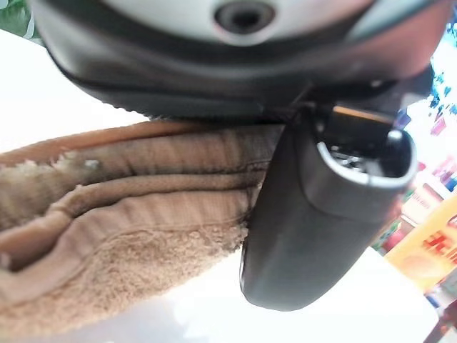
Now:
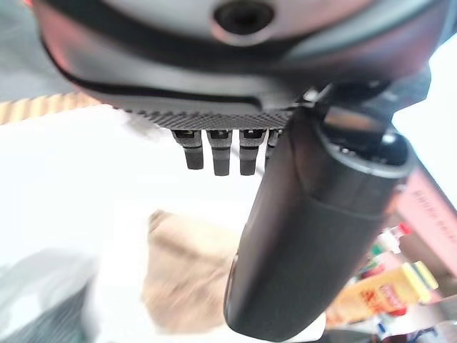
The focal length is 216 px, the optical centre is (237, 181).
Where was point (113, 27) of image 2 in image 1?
on the gripper
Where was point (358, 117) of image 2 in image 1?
moved
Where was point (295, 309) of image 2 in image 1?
on the gripper
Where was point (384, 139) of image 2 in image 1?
on the gripper
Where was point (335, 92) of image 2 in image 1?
on the gripper
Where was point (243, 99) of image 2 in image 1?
on the gripper
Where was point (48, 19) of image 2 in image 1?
on the gripper
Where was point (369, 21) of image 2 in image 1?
on the gripper
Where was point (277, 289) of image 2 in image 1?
on the gripper
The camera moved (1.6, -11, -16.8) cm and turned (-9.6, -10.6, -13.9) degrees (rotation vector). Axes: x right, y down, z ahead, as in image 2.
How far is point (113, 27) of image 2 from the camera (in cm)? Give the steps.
Match in image 1: it moves with the camera, so can't triangulate
Depth: about 4.4 cm
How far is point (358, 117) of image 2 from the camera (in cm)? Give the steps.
Match in image 1: it moved, so can't triangulate
Depth: about 5.8 cm
